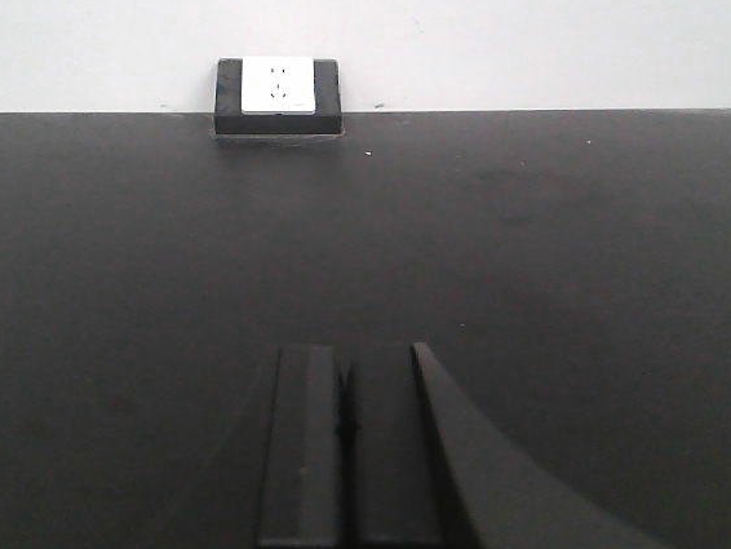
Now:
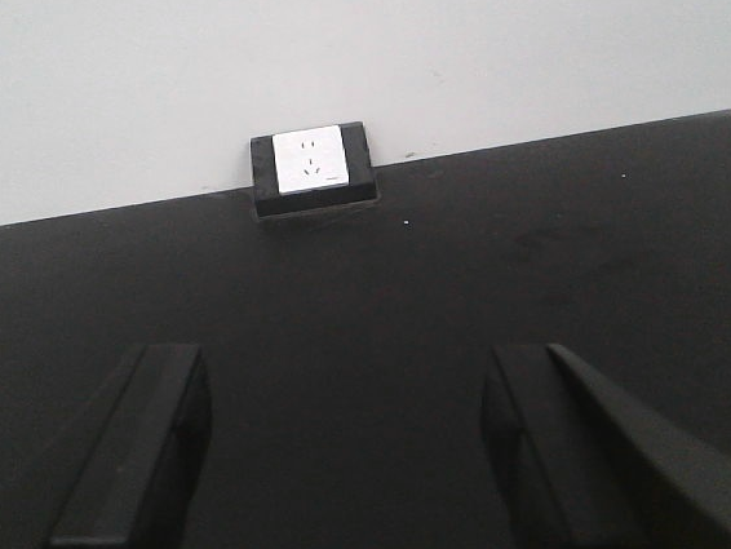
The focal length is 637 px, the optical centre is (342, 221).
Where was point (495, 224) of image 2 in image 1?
[458, 163]
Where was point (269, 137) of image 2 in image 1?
[238, 59]
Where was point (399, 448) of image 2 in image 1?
[331, 317]
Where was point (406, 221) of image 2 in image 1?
[368, 152]
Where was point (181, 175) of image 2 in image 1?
[141, 87]
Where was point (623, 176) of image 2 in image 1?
[589, 142]
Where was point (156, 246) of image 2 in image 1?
[103, 143]
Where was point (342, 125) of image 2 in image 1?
[316, 59]
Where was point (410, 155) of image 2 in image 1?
[379, 106]
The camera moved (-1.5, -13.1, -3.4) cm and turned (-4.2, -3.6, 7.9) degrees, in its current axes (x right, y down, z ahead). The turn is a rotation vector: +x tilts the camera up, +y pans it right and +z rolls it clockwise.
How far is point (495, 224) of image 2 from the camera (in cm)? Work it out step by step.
Match in image 1: (458, 163)
Lens distortion: small
Without the rotation = (458, 163) rotated by (4.2, 3.6, -7.9) degrees = (489, 96)
Parallax in y = 96 - 224 = -128 px
Pixels from centre = 96 - 221 = -125 px
Depth = (focal length * move down - pixels from centre * move ahead) / parallax = (637 * (-13.1) - (-125) * (-3.4)) / (-128) = (-8344.7 - 425) / (-128) = -8769.7 / (-128) = 68.5 cm
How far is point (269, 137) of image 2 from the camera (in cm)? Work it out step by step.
Match in image 1: (238, 59)
Lens distortion: small
Without the rotation = (238, 59) rotated by (4.2, 3.6, -7.9) degrees = (252, 24)
Parallax in y = 24 - 137 = -113 px
Pixels from centre = 24 - 221 = -197 px
Depth = (focal length * move down - pixels from centre * move ahead) / parallax = (637 * (-13.1) - (-197) * (-3.4)) / (-113) = (-8344.7 - 669.8) / (-113) = -9014.5 / (-113) = 79.8 cm
